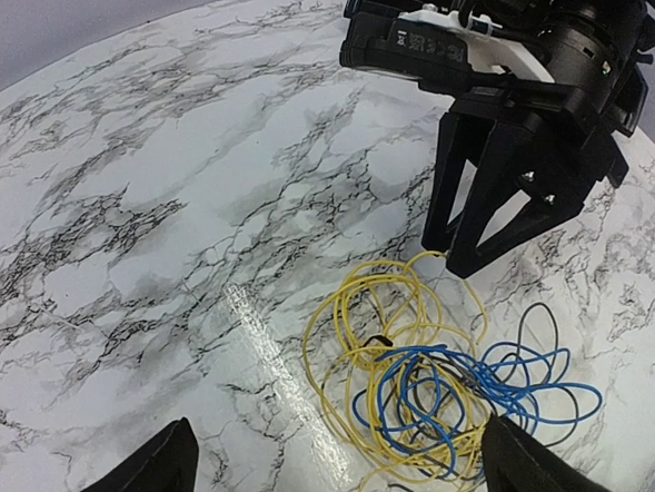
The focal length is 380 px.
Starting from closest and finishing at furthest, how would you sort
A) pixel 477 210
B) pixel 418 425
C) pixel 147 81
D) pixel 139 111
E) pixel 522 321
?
pixel 477 210 < pixel 418 425 < pixel 522 321 < pixel 139 111 < pixel 147 81

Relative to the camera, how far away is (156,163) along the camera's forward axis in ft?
0.916

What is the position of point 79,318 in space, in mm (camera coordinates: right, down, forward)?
(-168, 49, 213)

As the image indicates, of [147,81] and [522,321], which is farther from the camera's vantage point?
[147,81]

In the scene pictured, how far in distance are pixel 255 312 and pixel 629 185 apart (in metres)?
0.404

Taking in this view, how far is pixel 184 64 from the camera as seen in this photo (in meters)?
0.347

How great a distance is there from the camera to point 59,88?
32.7cm

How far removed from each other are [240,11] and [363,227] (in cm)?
35.0

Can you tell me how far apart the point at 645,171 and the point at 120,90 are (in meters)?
0.601

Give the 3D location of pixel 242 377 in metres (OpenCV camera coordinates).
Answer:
(-0.050, 0.077, 0.207)

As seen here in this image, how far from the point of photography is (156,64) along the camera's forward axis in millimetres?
347

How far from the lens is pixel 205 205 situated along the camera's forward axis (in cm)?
26.2

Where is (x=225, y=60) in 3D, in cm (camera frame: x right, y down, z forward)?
(-10.8, -19.3, 35.1)

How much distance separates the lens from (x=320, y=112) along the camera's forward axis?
1.041 ft

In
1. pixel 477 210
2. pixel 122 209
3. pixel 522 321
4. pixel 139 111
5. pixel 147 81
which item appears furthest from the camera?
pixel 147 81

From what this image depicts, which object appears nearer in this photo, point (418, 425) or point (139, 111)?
point (418, 425)

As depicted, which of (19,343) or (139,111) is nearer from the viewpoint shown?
(19,343)

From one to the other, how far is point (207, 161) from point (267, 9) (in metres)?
0.273

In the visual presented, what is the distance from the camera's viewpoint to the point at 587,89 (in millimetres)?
145

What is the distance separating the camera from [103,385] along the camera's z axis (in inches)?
7.65

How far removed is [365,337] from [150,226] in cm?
16.8

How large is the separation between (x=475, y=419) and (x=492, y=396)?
21 mm

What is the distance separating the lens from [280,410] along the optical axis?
19.9 cm
